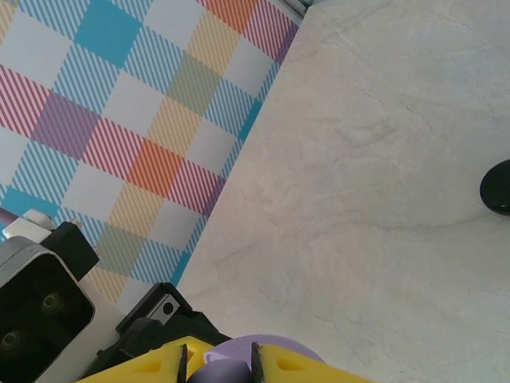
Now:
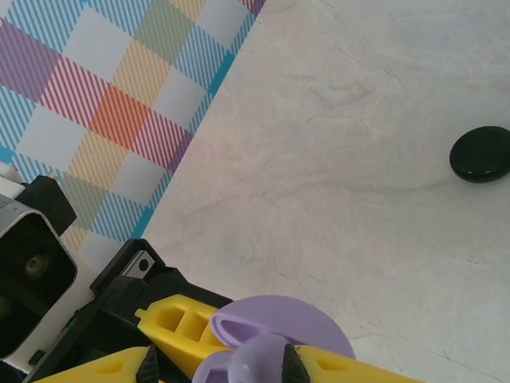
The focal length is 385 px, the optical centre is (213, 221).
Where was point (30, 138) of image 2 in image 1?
[74, 192]
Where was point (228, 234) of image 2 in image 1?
[262, 276]
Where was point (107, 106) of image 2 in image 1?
[144, 158]
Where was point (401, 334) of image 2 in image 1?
[445, 379]
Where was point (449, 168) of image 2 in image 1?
[481, 202]
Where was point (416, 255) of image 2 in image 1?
[454, 294]
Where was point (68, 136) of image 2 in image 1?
[108, 188]
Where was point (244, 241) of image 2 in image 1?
[278, 284]
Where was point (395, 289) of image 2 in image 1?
[434, 331]
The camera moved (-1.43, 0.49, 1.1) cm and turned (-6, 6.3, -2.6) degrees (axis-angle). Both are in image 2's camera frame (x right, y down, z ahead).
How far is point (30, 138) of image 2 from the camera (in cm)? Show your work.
In image 1: (74, 192)
Lens distortion: small
Corrected for the turn = (74, 192) rotated by (6, -6.3, 2.6) degrees = (24, 141)
Shift in x = 24 - 30 = -6 px, too small to triangulate
Estimated depth ≈ 63.1 cm
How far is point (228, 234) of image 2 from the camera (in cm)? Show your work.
In image 1: (262, 276)
Lens distortion: small
Corrected for the turn = (262, 276) rotated by (6, -6.3, 2.6) degrees = (218, 236)
Shift in x = 218 - 228 = -10 px
Pixels from centre = 218 - 213 = 5 px
Depth = (focal length * move right - pixels from centre * move ahead) / shift = (385 * (-1.43) - 5 * 1.1) / (-10) = (-550.55 - 5.5) / (-10) = -556.05 / (-10) = 55.6 cm
